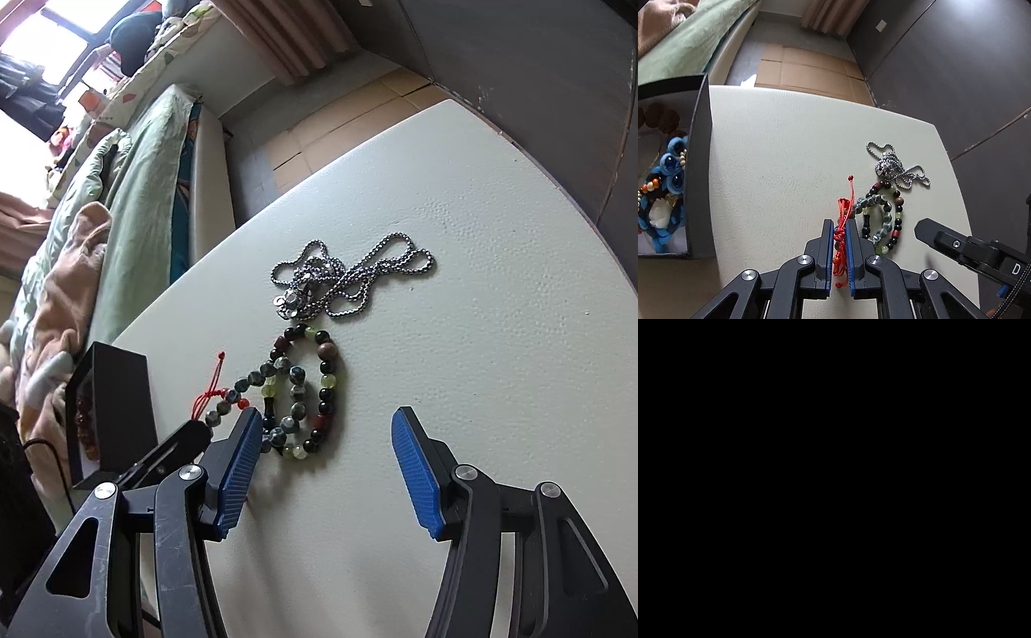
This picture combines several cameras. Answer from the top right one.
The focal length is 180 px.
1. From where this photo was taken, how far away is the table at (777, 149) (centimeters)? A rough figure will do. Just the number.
16
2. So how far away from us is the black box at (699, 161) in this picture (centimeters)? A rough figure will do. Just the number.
9
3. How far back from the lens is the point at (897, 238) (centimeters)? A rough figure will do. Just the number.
16
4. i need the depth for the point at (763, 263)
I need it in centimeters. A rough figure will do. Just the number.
11
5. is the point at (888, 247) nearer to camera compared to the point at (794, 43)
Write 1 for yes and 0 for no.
1
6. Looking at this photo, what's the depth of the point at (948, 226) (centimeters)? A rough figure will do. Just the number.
20
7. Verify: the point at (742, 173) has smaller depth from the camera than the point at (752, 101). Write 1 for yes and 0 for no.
1
